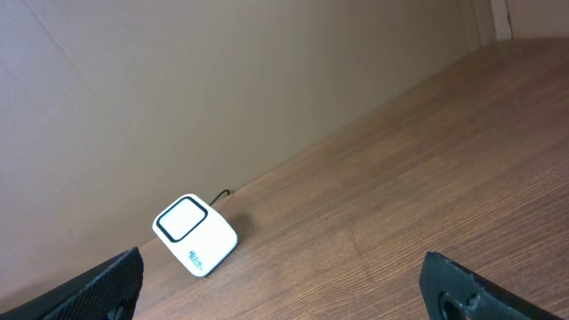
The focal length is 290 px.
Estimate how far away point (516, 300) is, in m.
0.063
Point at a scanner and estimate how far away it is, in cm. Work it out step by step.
Location: (194, 235)
Edges: (173, 253), (217, 212)
Apparent size = √((217 − 173)² + (253 − 212)²) = 60 px
Actual size ≈ 8.7 cm
Distance from the camera = focal length × actual size / apparent size = 290 × 8.7 / 60 = 42.0 cm
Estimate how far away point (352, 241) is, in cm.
34.7
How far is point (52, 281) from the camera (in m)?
0.675
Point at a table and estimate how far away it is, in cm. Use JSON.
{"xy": [400, 178], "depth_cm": 39.7}
